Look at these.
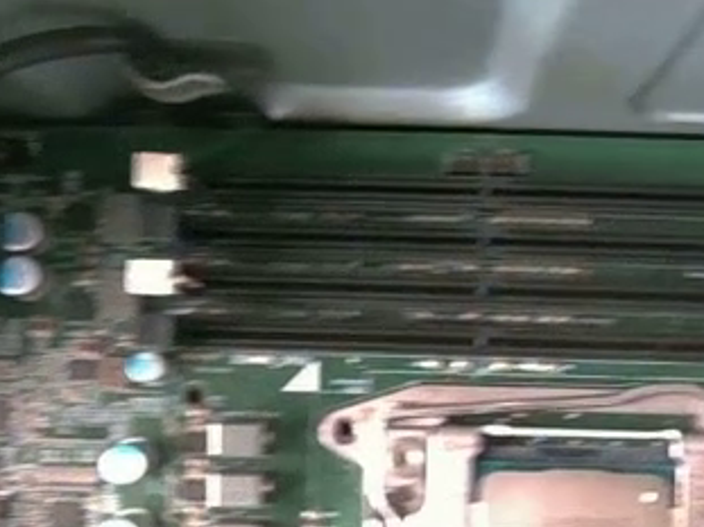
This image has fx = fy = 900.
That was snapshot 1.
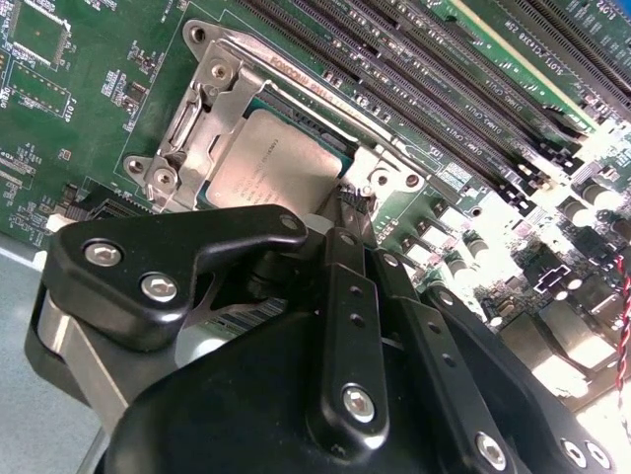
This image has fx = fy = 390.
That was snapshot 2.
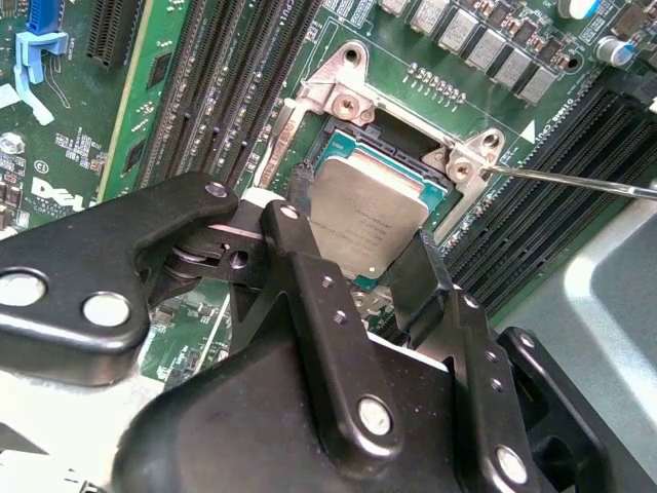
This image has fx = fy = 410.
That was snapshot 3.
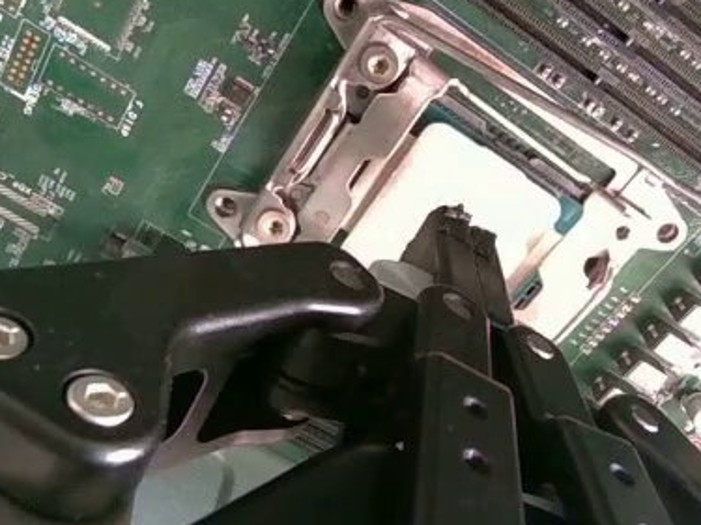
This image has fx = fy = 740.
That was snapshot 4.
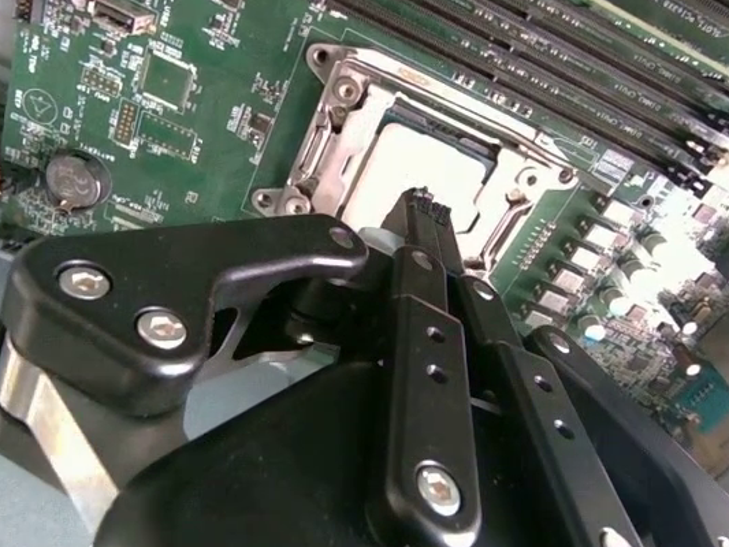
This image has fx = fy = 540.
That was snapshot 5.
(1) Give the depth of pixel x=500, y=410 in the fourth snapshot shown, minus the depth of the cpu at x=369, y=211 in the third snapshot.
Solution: -55 millimeters
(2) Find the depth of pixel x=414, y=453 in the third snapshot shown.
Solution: about 67 millimeters
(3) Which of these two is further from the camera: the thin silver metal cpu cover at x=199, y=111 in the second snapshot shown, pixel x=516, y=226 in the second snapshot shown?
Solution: pixel x=516, y=226 in the second snapshot shown
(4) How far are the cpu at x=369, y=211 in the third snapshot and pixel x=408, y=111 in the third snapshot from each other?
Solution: about 37 millimeters
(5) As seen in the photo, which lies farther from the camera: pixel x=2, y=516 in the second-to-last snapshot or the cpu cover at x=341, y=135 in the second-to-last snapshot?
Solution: the cpu cover at x=341, y=135 in the second-to-last snapshot
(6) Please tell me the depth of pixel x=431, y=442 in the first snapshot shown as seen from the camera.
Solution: about 178 millimeters
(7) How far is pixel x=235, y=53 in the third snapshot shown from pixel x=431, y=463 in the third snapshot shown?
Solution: about 120 millimeters
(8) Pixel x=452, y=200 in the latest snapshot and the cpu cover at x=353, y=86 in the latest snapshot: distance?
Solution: about 52 millimeters
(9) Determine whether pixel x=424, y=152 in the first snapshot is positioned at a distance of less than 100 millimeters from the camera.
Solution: no
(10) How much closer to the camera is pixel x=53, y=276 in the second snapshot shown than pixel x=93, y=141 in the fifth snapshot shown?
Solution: 127 millimeters
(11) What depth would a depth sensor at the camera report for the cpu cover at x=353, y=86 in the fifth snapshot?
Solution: about 173 millimeters
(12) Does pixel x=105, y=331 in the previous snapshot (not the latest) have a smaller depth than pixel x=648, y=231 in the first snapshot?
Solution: yes
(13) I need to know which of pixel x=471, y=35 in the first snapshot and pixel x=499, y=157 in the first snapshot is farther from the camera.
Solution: pixel x=499, y=157 in the first snapshot
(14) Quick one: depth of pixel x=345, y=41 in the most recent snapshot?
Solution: about 173 millimeters
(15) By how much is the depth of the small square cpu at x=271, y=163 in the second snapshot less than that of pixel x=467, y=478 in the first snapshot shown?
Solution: 32 millimeters
